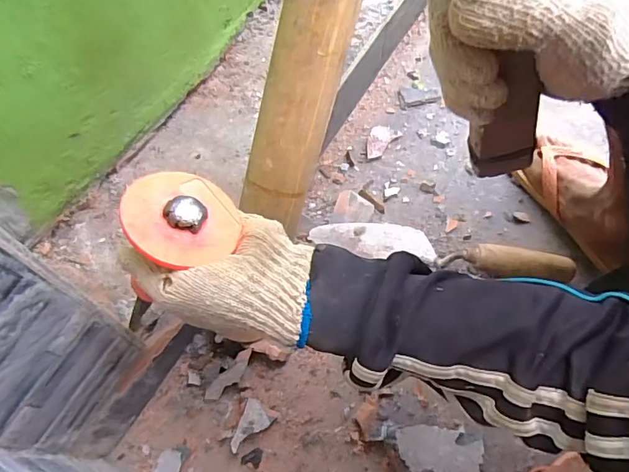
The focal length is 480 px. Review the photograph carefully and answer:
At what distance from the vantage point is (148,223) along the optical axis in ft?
0.986

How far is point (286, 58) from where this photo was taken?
0.363 meters

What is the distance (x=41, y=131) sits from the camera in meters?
0.397

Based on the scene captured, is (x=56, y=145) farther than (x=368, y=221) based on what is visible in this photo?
No

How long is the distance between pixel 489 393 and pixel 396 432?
8.30 inches

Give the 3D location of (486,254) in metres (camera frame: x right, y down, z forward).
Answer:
(0.195, 0.021, 0.547)

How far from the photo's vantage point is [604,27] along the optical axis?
0.205 meters

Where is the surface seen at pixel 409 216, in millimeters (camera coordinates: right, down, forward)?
(119, -25, 605)

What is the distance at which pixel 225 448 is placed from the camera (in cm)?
47.3

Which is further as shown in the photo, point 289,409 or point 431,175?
point 431,175

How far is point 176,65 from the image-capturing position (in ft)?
1.656

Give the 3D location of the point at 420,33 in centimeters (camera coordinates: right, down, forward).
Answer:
(16.2, -31.1, 74.0)

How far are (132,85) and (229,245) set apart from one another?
0.772 feet

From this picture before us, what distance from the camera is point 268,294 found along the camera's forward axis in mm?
291

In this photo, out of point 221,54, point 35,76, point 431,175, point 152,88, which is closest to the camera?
point 35,76

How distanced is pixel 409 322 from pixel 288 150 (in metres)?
0.181

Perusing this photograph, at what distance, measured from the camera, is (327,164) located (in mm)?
630

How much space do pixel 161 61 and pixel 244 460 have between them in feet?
1.322

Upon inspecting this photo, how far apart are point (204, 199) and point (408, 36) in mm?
537

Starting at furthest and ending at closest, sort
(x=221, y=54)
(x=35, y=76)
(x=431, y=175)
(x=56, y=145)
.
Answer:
(x=431, y=175) > (x=221, y=54) > (x=56, y=145) > (x=35, y=76)

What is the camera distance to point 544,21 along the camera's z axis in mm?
201

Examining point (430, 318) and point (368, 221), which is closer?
point (430, 318)

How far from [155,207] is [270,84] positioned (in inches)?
5.50
